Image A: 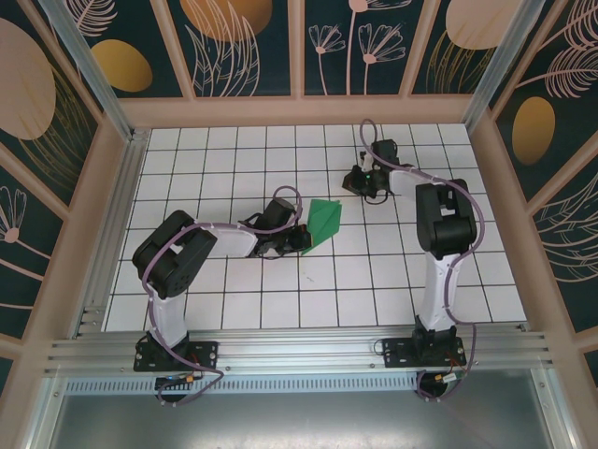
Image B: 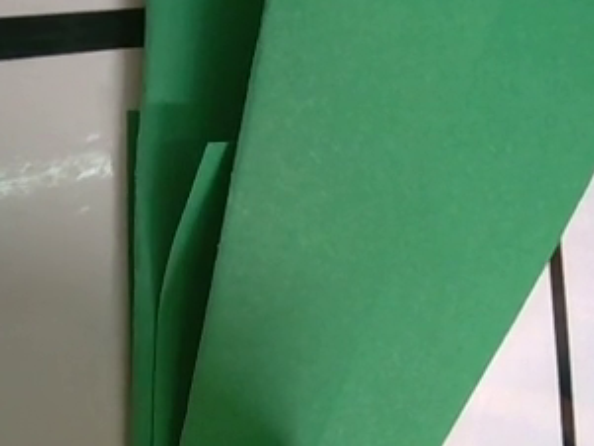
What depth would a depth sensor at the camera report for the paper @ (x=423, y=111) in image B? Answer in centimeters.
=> 9.0 cm
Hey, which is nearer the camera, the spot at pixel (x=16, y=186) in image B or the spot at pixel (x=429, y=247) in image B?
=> the spot at pixel (x=16, y=186) in image B
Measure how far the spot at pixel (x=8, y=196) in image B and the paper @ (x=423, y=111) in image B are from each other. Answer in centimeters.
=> 4.6 cm
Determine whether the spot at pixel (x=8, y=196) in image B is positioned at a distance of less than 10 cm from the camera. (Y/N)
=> Y
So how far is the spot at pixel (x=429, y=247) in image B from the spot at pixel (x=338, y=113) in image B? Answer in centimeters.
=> 2.5 cm
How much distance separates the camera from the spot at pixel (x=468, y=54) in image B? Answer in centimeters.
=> 9.4 cm
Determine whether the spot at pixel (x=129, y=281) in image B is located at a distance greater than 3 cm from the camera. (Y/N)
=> Y
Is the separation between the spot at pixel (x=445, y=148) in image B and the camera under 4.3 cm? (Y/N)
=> N
